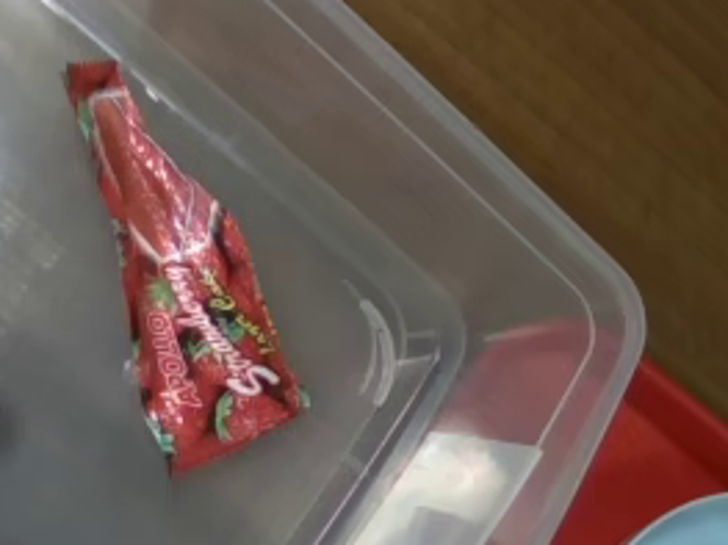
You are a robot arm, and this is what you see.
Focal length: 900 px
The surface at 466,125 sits 24cm from the camera.
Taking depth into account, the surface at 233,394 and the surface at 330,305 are 5cm apart.
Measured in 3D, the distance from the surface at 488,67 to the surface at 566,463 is 19cm.
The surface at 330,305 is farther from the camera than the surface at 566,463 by 9cm.
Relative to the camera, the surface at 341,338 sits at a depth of 33cm.
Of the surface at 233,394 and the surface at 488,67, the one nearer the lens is the surface at 233,394.
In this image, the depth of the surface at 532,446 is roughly 25cm.
